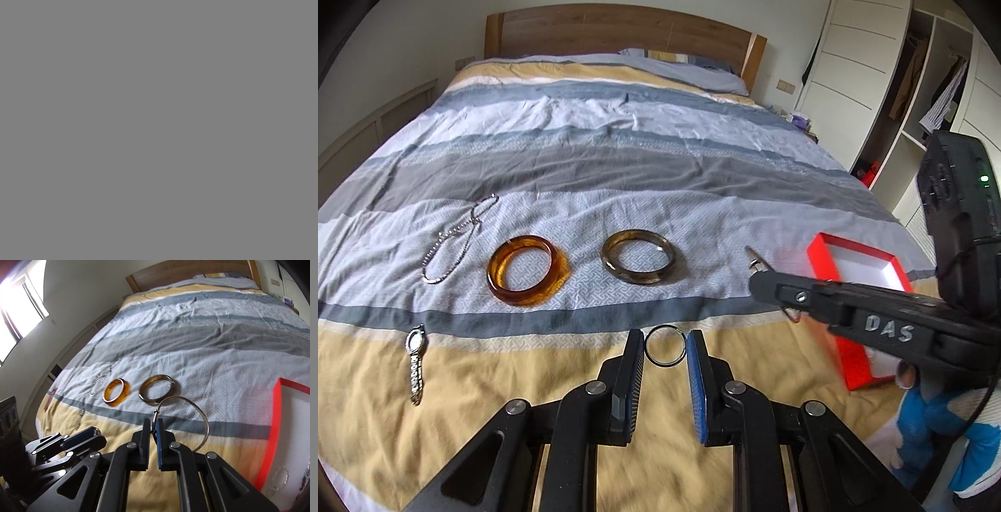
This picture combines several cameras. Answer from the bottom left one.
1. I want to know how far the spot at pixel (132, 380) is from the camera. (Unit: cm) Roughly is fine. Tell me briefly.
The depth is 29 cm.
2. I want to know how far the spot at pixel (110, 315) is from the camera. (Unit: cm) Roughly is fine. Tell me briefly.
The depth is 162 cm.
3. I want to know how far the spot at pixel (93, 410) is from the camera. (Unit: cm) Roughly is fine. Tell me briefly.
The depth is 29 cm.
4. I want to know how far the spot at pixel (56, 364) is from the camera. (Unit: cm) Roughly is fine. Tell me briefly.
The depth is 103 cm.
